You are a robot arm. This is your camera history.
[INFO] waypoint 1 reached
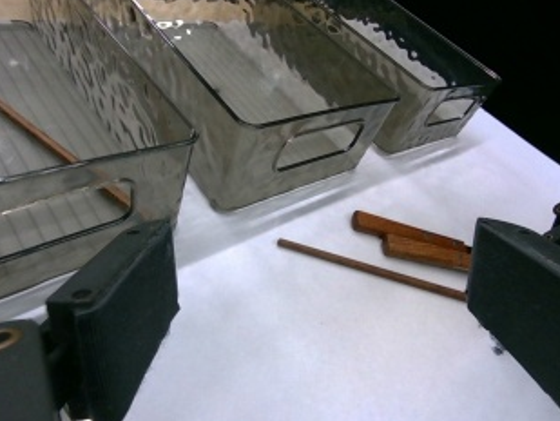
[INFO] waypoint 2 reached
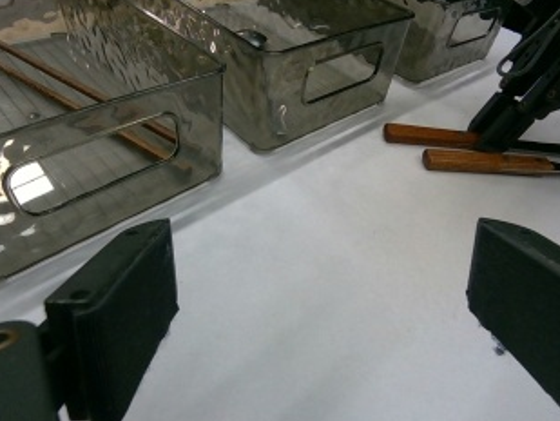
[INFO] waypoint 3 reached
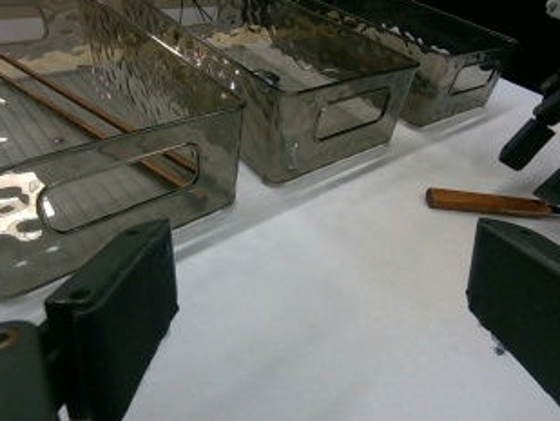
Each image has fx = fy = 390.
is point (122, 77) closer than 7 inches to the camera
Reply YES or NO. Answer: NO
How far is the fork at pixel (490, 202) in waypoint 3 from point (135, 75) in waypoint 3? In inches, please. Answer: 12.1 inches
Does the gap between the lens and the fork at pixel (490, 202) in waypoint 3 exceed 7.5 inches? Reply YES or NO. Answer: YES
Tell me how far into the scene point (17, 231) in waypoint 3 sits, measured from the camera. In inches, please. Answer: 7.1 inches
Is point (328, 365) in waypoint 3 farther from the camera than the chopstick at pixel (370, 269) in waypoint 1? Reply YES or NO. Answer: NO
